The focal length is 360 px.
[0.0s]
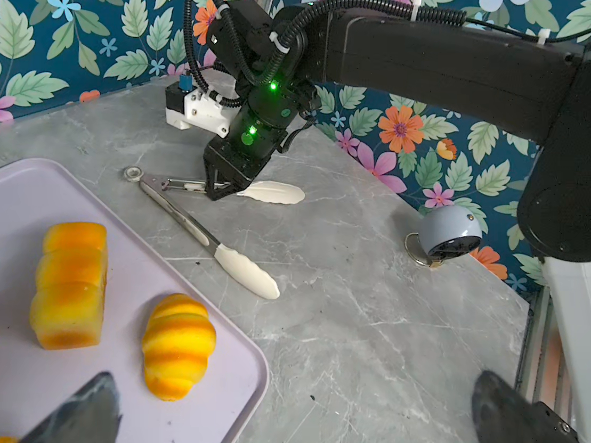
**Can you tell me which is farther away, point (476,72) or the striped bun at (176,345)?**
striped bun at (176,345)

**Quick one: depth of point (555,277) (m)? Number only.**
0.250

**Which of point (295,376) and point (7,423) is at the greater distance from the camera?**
point (295,376)

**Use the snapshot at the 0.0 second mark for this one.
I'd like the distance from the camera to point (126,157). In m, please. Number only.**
0.494

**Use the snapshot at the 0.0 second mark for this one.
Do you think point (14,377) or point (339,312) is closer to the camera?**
point (14,377)

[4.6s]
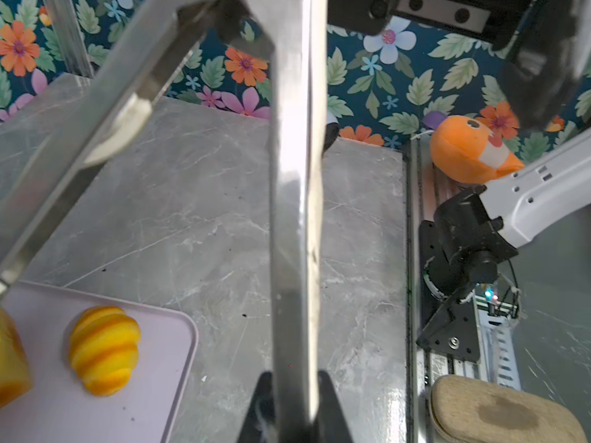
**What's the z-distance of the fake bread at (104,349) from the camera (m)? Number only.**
0.383

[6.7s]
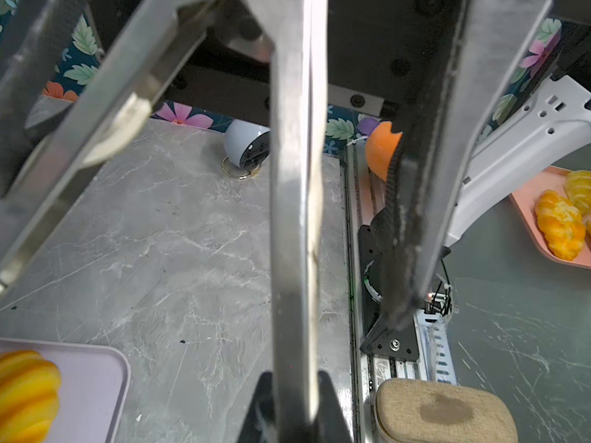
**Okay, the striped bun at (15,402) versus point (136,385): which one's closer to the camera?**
striped bun at (15,402)

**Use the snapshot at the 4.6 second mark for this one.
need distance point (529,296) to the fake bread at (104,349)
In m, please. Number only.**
0.552

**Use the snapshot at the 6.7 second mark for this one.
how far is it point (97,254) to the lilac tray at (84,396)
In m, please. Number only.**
0.166

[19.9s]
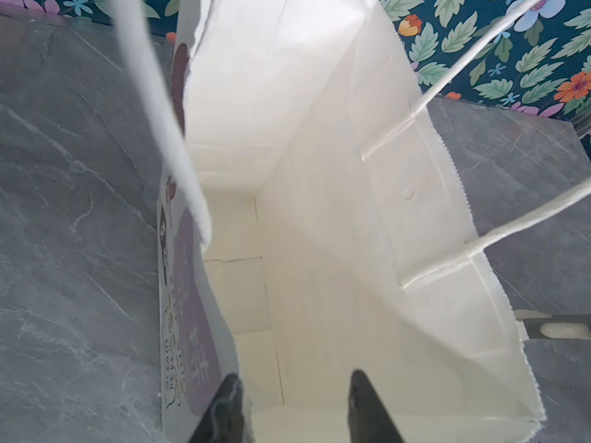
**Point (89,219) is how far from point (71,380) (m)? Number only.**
0.138

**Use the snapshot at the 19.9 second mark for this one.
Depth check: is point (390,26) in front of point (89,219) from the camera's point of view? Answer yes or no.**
Yes

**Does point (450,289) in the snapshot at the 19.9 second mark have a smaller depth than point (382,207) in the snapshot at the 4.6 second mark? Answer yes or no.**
Yes

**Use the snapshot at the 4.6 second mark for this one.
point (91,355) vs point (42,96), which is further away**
point (42,96)

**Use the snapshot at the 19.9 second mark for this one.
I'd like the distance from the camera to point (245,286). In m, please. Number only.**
0.391

